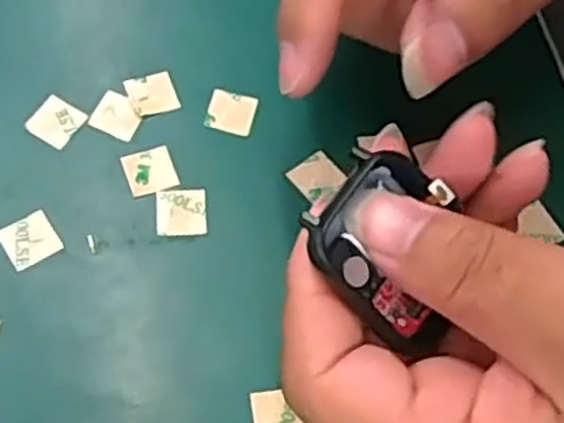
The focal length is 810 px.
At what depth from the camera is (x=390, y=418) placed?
176 millimetres

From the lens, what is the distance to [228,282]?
0.24 metres

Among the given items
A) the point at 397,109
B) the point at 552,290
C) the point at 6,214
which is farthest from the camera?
the point at 397,109

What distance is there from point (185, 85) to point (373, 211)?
105 millimetres

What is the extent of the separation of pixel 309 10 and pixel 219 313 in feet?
0.30

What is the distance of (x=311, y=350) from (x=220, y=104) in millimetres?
112

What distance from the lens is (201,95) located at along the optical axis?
271mm

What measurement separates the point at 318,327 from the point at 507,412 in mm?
44

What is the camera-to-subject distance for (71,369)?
0.23 metres

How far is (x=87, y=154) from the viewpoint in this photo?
256 mm

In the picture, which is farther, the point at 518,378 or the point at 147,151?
the point at 147,151

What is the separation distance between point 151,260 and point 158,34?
0.09 m

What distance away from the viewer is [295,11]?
20.3 centimetres

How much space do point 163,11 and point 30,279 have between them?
108mm

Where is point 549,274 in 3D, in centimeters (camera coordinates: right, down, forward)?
(5.5, 1.3, 17.1)

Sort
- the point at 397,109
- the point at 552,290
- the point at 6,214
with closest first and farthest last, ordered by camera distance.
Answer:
the point at 552,290, the point at 6,214, the point at 397,109

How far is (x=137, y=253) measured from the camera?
9.56 inches

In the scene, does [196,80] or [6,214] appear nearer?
[6,214]

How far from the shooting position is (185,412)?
0.23 meters

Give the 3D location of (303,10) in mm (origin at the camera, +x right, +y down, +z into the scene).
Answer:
(5, -50, 202)

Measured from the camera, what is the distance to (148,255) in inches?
9.58

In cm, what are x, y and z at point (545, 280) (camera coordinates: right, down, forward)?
(5.4, 1.4, 17.0)

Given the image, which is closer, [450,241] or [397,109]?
[450,241]
